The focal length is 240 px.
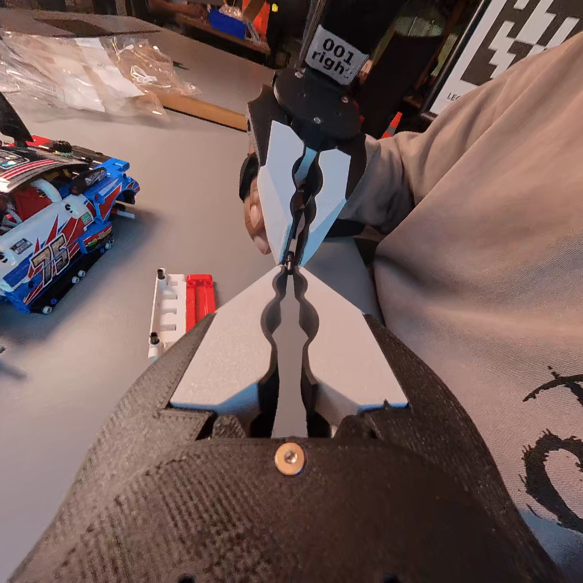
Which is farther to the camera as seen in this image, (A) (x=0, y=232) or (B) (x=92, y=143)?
(B) (x=92, y=143)

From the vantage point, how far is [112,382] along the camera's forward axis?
0.538 feet

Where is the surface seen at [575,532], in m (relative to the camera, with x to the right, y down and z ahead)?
(0.174, 0.147, 0.149)

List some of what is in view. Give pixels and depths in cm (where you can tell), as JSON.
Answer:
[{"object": "part-built race car", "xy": [60, 227], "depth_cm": 19.0}, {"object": "grey table", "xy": [189, 196], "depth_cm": 34.1}, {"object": "small black pin", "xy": [289, 263]}]

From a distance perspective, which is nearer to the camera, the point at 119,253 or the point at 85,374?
the point at 85,374

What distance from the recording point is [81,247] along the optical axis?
21.3cm

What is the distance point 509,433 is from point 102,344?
0.288 metres

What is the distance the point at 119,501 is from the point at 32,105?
57.8 cm

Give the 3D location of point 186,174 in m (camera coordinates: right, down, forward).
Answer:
(-0.163, -0.182, 0.379)

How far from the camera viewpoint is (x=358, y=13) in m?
0.146

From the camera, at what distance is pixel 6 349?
0.160m

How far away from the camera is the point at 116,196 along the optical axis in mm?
233

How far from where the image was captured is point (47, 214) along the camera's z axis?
0.604 feet

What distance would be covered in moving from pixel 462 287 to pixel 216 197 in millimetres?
327

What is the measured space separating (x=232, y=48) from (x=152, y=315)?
2.980 meters

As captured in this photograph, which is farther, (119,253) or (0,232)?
(119,253)

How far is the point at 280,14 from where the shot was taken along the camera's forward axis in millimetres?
3437

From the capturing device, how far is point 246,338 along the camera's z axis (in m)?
0.085
